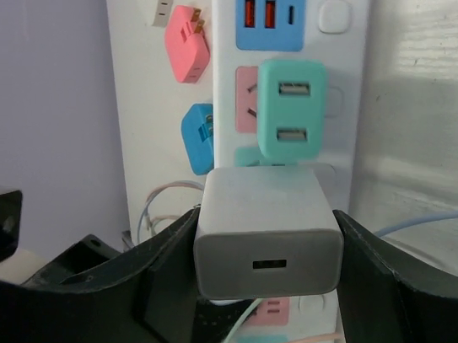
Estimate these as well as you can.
> What width must the gripper clear to close on the teal plug at [292, 85]? (in inches)
about 1.1 inches
> Sanity check: how long is the teal plug at [292, 85] really? (in inches)
about 1.8 inches
> Which one is less deep in the scene, the teal plug at [292, 85] or the blue plug at [196, 126]?
the teal plug
